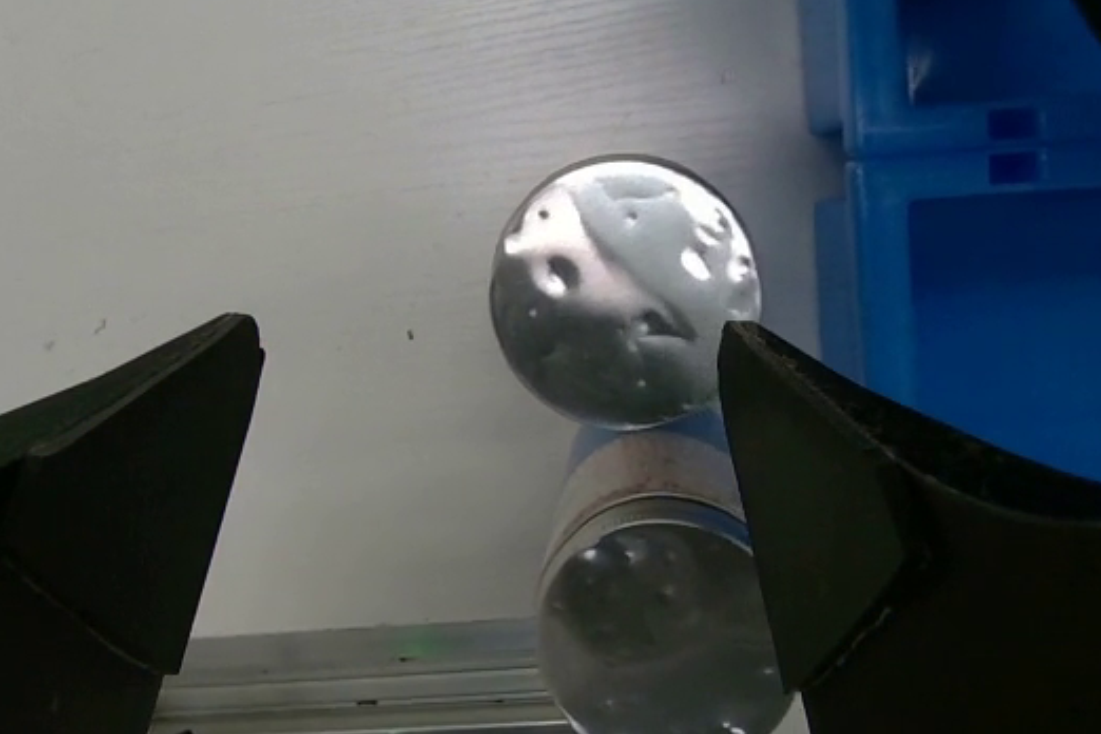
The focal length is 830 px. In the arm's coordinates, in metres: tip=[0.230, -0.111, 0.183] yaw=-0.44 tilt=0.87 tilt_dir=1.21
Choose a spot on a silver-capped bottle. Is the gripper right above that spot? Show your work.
Silver-capped bottle: pixel (625, 287)
Going straight down, the gripper lands at: (501, 320)
Gap right in the picture ≈ 0.026 m
Gap up in the picture ≈ 0.008 m
Picture right, in the arm's axes = (cos(yaw), sin(yaw)) = (cos(-0.44), sin(-0.44)) = (0.905, -0.426)
Picture up, in the arm's axes = (-sin(yaw), cos(yaw)) = (0.426, 0.905)
Move = gap right * picture right + gap up * picture up = 0.026 * (0.905, -0.426) + 0.008 * (0.426, 0.905) = (0.027, -0.004) m
New position = tip + move = (0.230, -0.111) + (0.027, -0.004) = (0.257, -0.115) m
Length of the move = sqrt(0.027^2 + (-0.004)^2) = 0.027 m
Lined up (within 0.02 m)? 0.027 >= 0.02, so no
